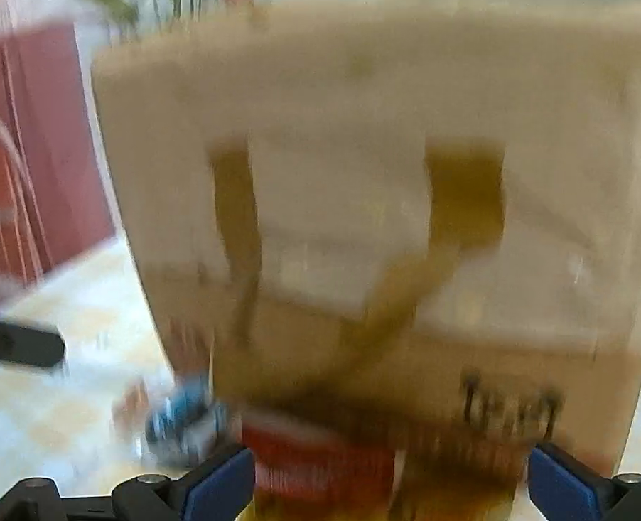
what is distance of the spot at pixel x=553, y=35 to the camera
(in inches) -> Approx. 5.4 in
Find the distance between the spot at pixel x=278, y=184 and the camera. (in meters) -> Approx. 0.223 m
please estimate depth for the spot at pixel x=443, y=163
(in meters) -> Approx. 0.177 m
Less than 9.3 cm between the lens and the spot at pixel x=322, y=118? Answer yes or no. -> No
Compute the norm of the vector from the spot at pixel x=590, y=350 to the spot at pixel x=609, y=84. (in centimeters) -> Approx. 9.7 cm
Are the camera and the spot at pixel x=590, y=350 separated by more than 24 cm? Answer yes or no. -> No
